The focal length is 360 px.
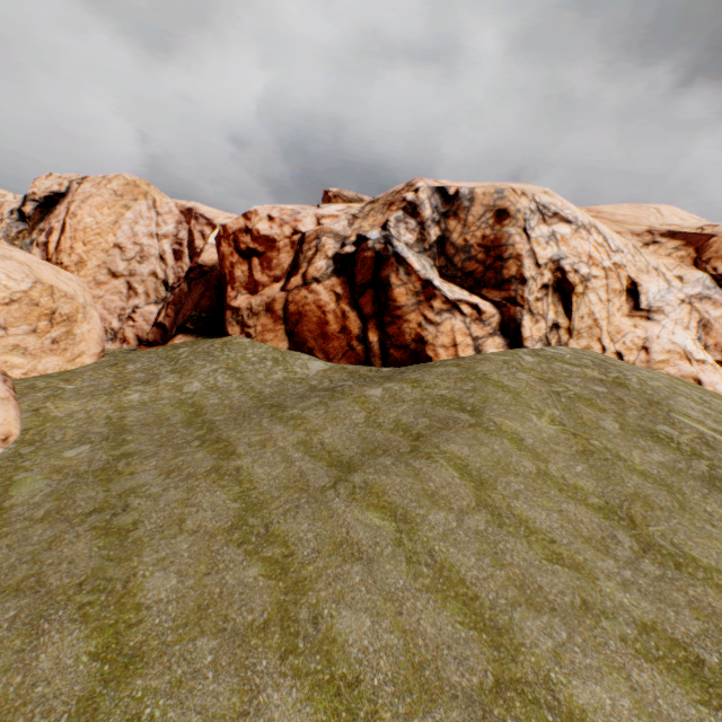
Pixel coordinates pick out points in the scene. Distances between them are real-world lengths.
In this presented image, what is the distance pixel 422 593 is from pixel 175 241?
59422mm

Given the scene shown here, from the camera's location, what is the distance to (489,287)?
23.8 meters

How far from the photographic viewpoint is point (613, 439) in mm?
14562

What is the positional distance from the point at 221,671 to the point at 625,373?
72.6 ft

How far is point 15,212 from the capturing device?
64.0 meters

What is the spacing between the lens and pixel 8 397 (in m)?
16.9

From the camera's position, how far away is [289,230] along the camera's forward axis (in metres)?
29.0

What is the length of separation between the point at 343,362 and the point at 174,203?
50175 millimetres

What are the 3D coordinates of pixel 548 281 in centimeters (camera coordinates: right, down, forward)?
(1237, -524, 2378)

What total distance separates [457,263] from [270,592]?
895 inches

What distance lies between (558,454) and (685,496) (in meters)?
3.80

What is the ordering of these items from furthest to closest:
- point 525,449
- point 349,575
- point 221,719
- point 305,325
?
1. point 305,325
2. point 525,449
3. point 349,575
4. point 221,719

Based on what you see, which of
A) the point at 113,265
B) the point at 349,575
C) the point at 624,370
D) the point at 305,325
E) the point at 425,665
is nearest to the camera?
the point at 425,665

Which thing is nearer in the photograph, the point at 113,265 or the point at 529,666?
the point at 529,666

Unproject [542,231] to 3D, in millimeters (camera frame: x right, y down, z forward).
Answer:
(12045, -8593, 24016)

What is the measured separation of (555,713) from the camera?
589cm

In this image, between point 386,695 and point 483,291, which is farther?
point 483,291

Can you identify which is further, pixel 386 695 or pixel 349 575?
pixel 349 575

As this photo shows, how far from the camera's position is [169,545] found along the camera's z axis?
28.9 feet

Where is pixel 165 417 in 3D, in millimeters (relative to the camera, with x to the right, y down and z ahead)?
(-9446, 2749, 17422)

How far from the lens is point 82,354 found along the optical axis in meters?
26.7

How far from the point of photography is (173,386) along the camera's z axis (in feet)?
69.9

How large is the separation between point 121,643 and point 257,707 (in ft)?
9.37
